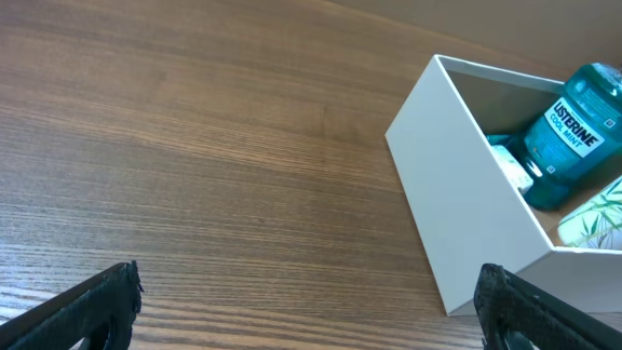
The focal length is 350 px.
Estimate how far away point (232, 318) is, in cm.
21.2
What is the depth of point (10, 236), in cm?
20.7
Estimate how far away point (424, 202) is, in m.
0.295
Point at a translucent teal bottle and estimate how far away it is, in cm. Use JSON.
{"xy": [600, 117], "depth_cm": 29.4}
